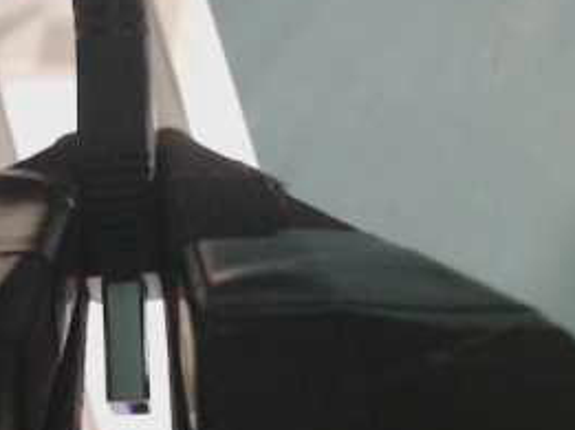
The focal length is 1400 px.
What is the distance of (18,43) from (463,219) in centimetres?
10.8

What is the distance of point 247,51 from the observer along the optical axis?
0.25 m

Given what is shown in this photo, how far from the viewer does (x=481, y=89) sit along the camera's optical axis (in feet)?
0.92

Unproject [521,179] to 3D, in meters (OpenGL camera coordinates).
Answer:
(0.046, 0.007, -0.284)

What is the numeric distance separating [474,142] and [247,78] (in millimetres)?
54

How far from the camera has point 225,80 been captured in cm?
21.6

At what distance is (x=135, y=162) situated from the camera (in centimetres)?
15.2

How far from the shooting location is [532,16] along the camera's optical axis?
0.964 ft

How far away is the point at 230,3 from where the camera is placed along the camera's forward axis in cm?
24.6

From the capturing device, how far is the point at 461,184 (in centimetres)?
27.3

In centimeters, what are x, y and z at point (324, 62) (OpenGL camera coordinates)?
(0.7, 2.8, -25.7)

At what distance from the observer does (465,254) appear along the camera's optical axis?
271mm

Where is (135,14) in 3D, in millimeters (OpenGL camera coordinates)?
(-17, 22, -155)

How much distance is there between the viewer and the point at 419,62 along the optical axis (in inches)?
10.71
